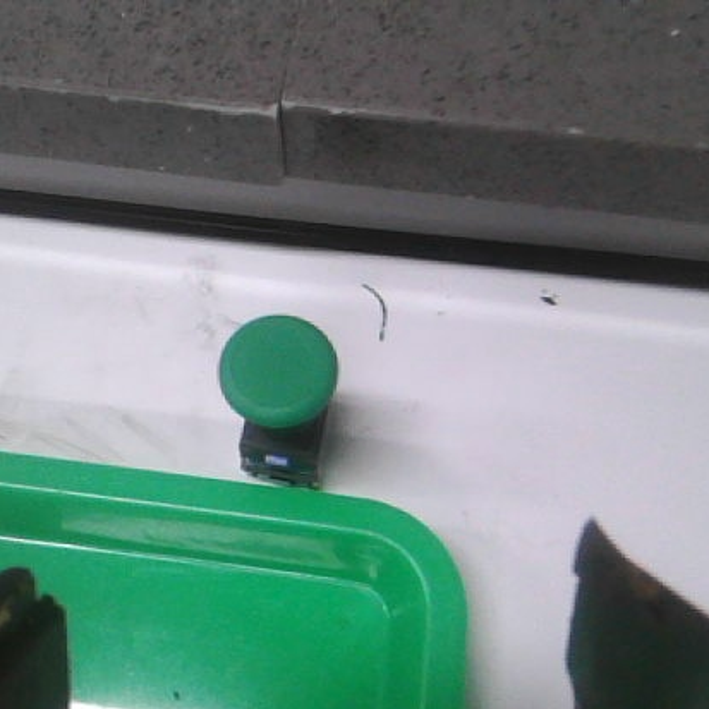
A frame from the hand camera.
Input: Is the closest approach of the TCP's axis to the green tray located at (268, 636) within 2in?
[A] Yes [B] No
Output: B
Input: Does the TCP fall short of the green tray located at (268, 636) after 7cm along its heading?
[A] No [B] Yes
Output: B
